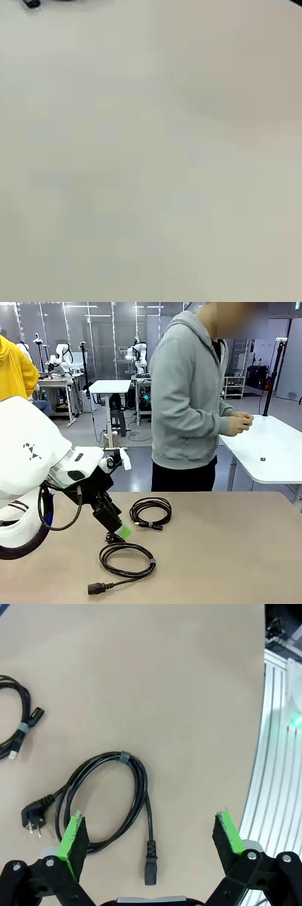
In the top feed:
In this picture, how far from the camera is the spot at pixel [204, 152]?
The spot at pixel [204, 152] sits 496 millimetres from the camera.
How much extra depth does the spot at pixel [29, 31] have over the spot at pixel [181, 242]?
In this image, the spot at pixel [29, 31] is behind the spot at pixel [181, 242] by roughly 177 millimetres.
Judging by depth only, is the spot at pixel [239, 236] nearer to the viewer than the spot at pixel [224, 81]? (yes/no)
Yes
In the actual world, the spot at pixel [286, 234] is how far from the spot at pixel [181, 242]?
The estimated distance from the spot at pixel [181, 242] to the spot at pixel [286, 234] is 93 millimetres.
Estimate the camera's range to the spot at pixel [286, 234].
Looking through the camera, the spot at pixel [286, 234] is about 441 millimetres away.
How far into the scene is the spot at pixel [242, 3], counting from the camera?
The distance between the lens and the spot at pixel [242, 3] is 647 millimetres.
